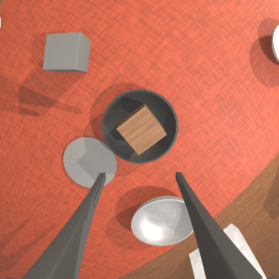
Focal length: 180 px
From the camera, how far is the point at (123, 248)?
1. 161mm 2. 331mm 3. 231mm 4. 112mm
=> 2. 331mm
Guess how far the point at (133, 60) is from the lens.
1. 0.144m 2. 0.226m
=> 2. 0.226m
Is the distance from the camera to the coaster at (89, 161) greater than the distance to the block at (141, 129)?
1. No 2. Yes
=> 2. Yes
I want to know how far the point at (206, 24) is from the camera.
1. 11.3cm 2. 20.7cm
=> 2. 20.7cm
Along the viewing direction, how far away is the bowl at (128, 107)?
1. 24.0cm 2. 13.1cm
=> 1. 24.0cm
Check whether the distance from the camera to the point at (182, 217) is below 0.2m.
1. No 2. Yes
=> 1. No
